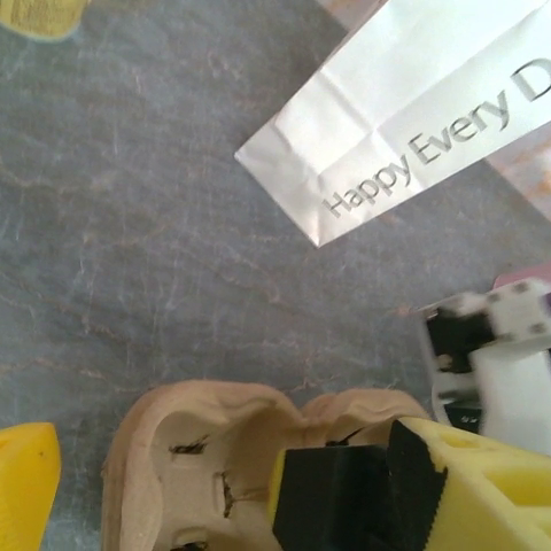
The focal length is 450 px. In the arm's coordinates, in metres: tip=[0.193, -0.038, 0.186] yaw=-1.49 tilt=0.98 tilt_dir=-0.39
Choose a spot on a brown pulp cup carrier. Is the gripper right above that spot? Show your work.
Brown pulp cup carrier: at (195, 447)
Going straight down, the gripper lands at: (34, 454)
Offset right in the picture ~ 0.067 m
Offset up in the picture ~ 0.003 m
Picture right, in the arm's axes = (cos(yaw), sin(yaw)) = (cos(-1.49), sin(-1.49)) = (0.081, -0.997)
Picture up, in the arm's axes = (-sin(yaw), cos(yaw)) = (0.997, 0.081)
Move = offset right * picture right + offset up * picture up = 0.067 * (0.081, -0.997) + 0.003 * (0.997, 0.081) = (0.008, -0.067) m
Goal = tip + move = (0.193, -0.038) + (0.008, -0.067) = (0.201, -0.105) m
Distance to move = sqrt(0.008**2 + (-0.067)**2) = 0.067 m
Lined up (within 0.02 m)? 0.067 >= 0.02, so no
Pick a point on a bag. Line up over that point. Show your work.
Bag: at (435, 85)
Going straight down, the gripper lands at: (34, 454)
Offset right in the picture ~ 0.168 m
Offset up in the picture ~ 0.202 m
Picture right, in the arm's axes = (cos(yaw), sin(yaw)) = (cos(-1.49), sin(-1.49)) = (0.081, -0.997)
Picture up, in the arm's axes = (-sin(yaw), cos(yaw)) = (0.997, 0.081)
Move = offset right * picture right + offset up * picture up = 0.168 * (0.081, -0.997) + 0.202 * (0.997, 0.081) = (0.215, -0.151) m
Goal = tip + move = (0.193, -0.038) + (0.215, -0.151) = (0.408, -0.189) m
Distance to move = sqrt(0.215**2 + (-0.151)**2) = 0.263 m
Lined up to begin with (within 0.02 m)? 0.263 >= 0.02, so no
